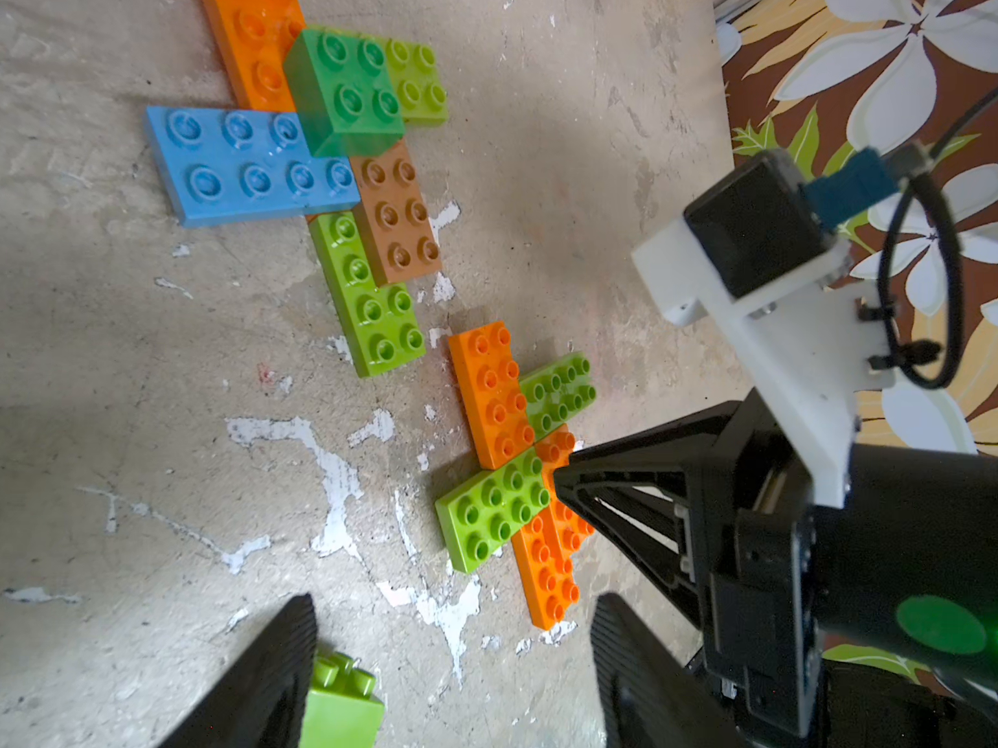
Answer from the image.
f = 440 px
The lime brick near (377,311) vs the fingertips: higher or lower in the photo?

Higher.

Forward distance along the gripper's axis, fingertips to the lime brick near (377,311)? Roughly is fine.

0.11 meters.

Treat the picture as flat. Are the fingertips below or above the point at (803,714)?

Above.

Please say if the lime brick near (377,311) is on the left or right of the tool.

Left.

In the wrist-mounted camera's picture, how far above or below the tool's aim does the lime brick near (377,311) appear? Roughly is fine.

Up 0.03 meters.

